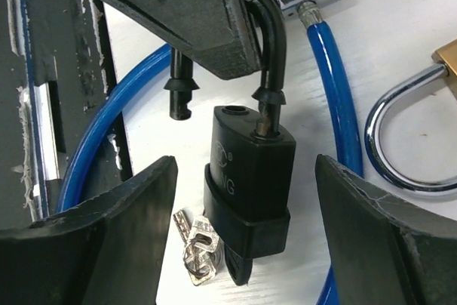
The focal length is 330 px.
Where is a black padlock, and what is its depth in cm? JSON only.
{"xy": [247, 170], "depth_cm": 11.7}
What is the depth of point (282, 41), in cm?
11.0
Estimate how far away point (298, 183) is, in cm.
16.9
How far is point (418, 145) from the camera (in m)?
0.156
